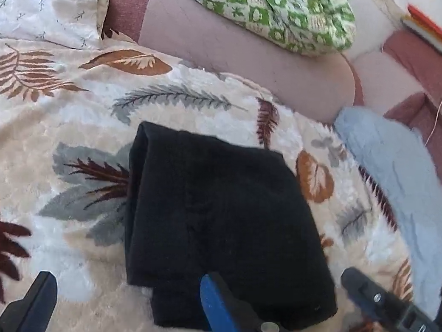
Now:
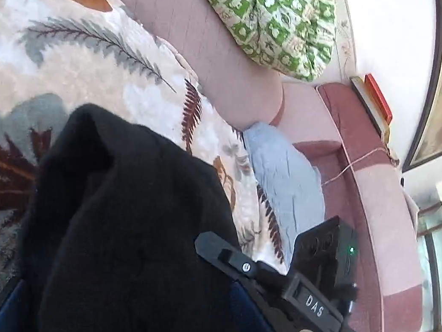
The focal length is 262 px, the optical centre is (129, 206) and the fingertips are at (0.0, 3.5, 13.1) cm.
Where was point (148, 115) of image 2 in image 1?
[222, 133]
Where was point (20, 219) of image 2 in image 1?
[127, 199]
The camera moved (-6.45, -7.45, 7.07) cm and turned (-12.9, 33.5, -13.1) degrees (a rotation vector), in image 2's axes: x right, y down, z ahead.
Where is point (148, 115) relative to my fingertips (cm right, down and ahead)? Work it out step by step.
Same point in image 1: (222, 133)
Lens distortion: too large to triangulate
Depth by eye ≈ 26.6 cm
Right of the camera ≈ 2.1 cm
Down from the camera ≈ -9.7 cm
From the fingertips = (right, down, depth) - fingertips = (2.1, -9.7, 26.6) - (0.0, 3.5, 13.1) = (2.1, -13.2, 13.5) cm
Would closing now pinch that exact spot? no
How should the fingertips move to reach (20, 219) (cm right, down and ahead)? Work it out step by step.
Same point in image 1: (127, 199)
Lens distortion: small
Corrected for the turn = (127, 199) rotated by (12.9, -33.5, 13.1) degrees = (-40, 108)
Parallax in y = 108 - 219 = -111 px
Pixels from centre = 108 - 206 = -98 px
Depth = (focal length · move down - pixels from centre · move ahead) / parallax = (262 · (-7.45) - (-98) · 7.07) / (-111) = (-1951.9 - (-692.86)) / (-111) = -1259.04 / (-111) = 11.3 cm
Right of the camera ≈ -5.0 cm
Down from the camera ≈ 0.6 cm
From the fingertips = (right, down, depth) - fingertips = (-5.0, 0.6, 11.3) - (0.0, 3.5, 13.1) = (-5.0, -2.9, -1.8) cm
Would closing now pinch that exact spot? no
